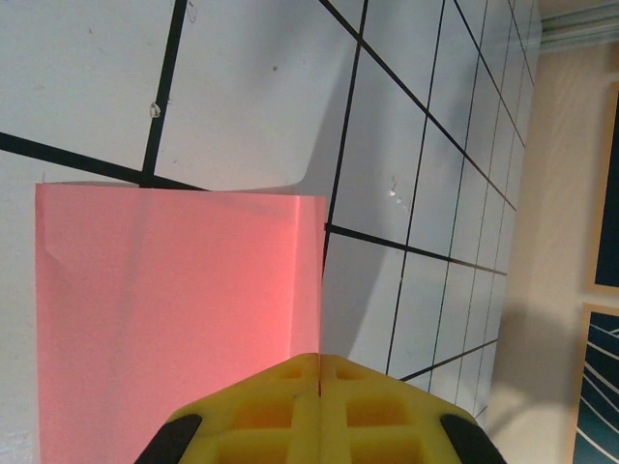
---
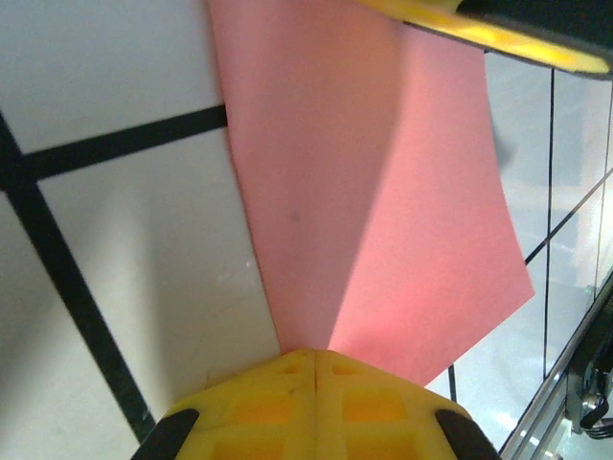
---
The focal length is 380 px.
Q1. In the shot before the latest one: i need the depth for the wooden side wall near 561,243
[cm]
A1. 60.4 cm

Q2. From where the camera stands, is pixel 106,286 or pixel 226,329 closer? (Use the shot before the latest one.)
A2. pixel 106,286

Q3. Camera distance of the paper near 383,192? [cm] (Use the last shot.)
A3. 10.4 cm

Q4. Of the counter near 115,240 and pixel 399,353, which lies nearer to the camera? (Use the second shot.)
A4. the counter near 115,240

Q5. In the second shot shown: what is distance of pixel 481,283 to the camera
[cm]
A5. 15.1 cm

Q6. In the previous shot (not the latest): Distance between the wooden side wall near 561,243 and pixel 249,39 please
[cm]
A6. 63.5 cm

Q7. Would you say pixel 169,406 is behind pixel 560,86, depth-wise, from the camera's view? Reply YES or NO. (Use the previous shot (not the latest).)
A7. NO

